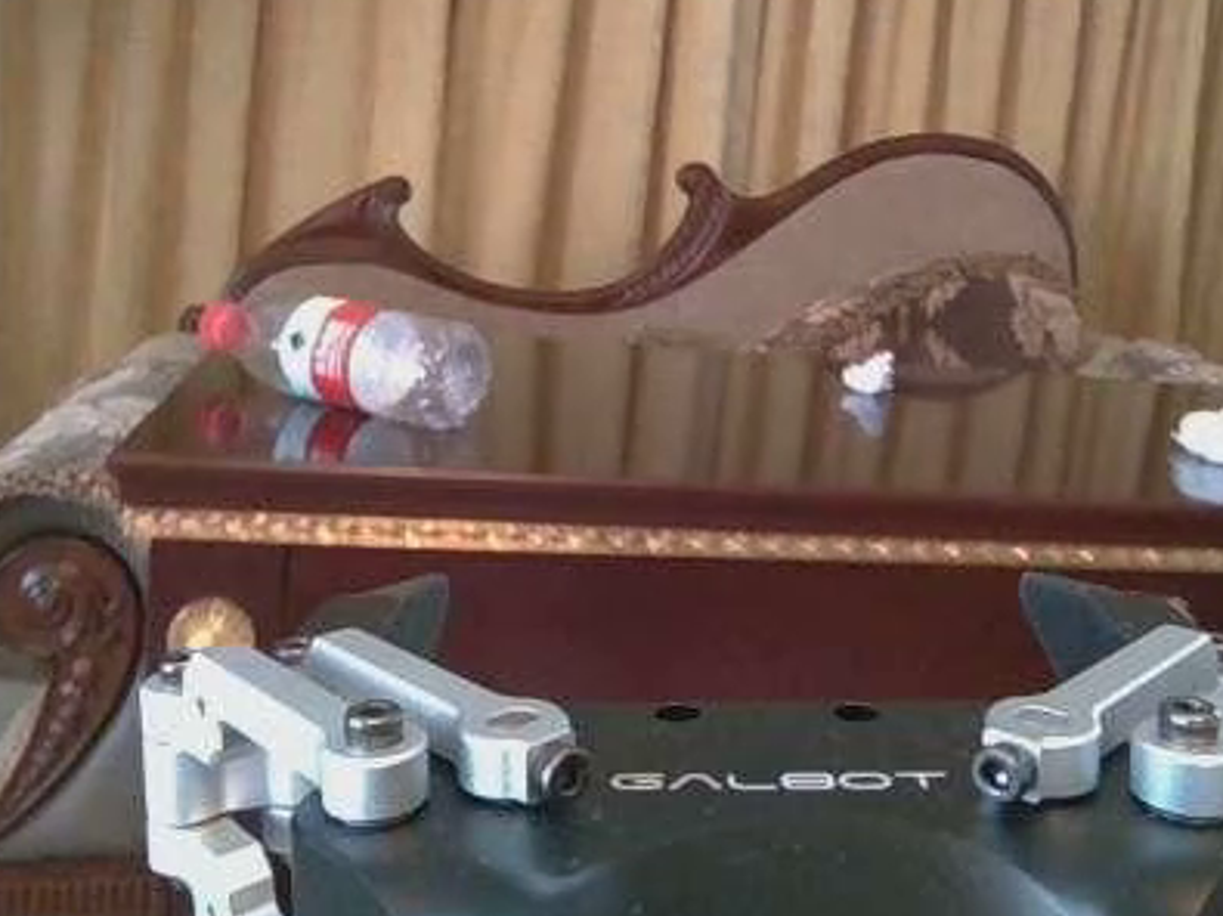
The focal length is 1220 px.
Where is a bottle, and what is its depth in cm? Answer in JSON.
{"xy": [323, 348], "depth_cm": 72.5}
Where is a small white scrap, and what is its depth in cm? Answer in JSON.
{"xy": [1218, 437], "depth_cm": 85.5}
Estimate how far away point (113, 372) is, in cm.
173.5
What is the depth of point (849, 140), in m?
2.903
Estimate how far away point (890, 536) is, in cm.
70.3
